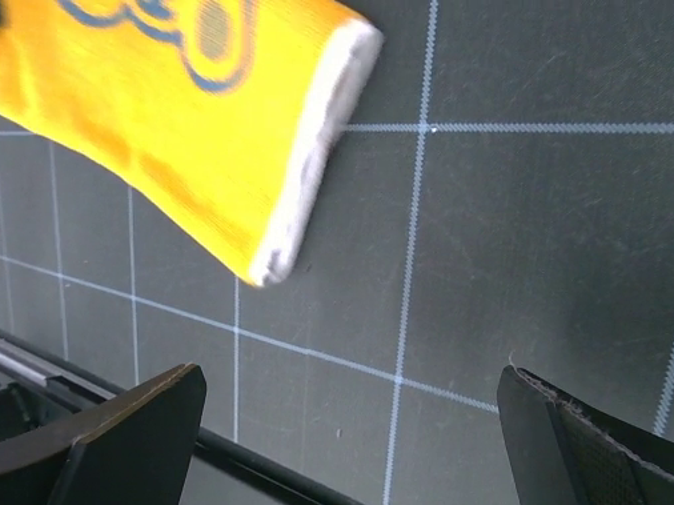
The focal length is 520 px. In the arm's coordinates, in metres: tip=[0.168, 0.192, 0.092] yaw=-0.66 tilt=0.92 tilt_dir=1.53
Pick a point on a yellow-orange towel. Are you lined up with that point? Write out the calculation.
Yellow-orange towel: at (215, 103)
Spot straight below the gripper: (472, 338)
Gap right in the picture: about -0.131 m
Gap up in the picture: about 0.105 m
Picture right, in the arm's axes = (cos(yaw), sin(yaw)) = (cos(-0.66), sin(-0.66)) = (0.790, -0.613)
Picture up, in the arm's axes = (-sin(yaw), cos(yaw)) = (0.613, 0.790)
Move = gap right * picture right + gap up * picture up = -0.131 * (0.790, -0.613) + 0.105 * (0.613, 0.790) = (-0.039, 0.163) m
Target = tip + move = (0.168, 0.192) + (-0.039, 0.163) = (0.129, 0.355) m
Length of the move = sqrt((-0.039)^2 + 0.163^2) = 0.168 m
Lined up (within 0.02 m)? 0.168 >= 0.02, so no
